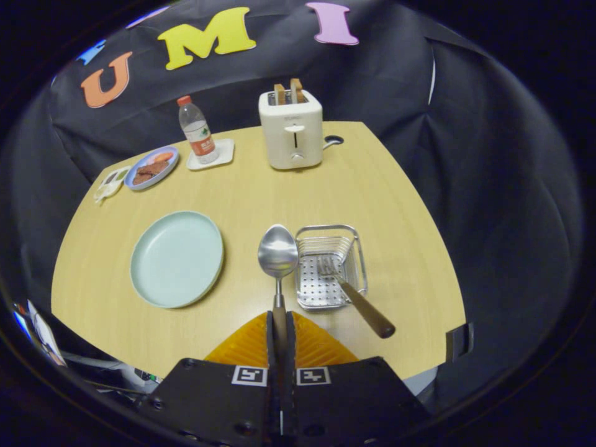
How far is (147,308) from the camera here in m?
0.245

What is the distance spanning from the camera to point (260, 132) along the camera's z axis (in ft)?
1.899

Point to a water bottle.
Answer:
[197,131]

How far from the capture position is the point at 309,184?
1.370 ft

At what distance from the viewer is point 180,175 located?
46.9cm

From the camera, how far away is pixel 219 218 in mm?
371

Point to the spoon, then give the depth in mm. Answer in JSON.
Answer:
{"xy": [278, 254], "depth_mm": 177}

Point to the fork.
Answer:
(354,298)

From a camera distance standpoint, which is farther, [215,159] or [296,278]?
[215,159]

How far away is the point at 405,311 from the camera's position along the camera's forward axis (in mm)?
235

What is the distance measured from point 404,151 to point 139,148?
121.6 centimetres

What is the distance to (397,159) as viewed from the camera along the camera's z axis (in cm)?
82.3

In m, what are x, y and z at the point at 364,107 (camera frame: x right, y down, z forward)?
(0.273, -0.528, 0.628)

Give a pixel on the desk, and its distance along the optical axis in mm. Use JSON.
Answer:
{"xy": [254, 198], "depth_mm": 398}

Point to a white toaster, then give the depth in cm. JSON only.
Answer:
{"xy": [292, 129], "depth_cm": 33.7}

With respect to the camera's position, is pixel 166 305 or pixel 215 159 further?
pixel 215 159

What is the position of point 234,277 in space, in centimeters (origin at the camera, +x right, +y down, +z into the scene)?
(-9.9, 9.7, 29.2)

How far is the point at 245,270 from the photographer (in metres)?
0.299

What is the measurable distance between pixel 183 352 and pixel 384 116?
101.0 cm

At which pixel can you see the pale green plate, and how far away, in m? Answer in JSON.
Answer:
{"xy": [176, 259], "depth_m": 0.308}

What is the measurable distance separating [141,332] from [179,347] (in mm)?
91

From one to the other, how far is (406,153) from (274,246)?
89.7 centimetres

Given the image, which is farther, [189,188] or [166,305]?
[189,188]
